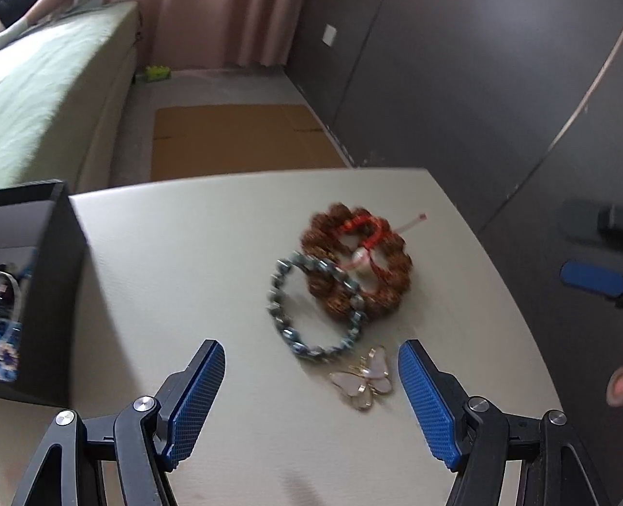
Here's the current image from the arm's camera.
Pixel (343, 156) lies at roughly 1.07 m from the camera.
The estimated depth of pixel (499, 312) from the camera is 0.22 m.
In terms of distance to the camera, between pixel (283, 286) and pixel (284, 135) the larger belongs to pixel (284, 135).
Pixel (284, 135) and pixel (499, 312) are 1.01 m apart.
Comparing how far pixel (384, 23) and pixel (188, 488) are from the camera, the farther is pixel (384, 23).
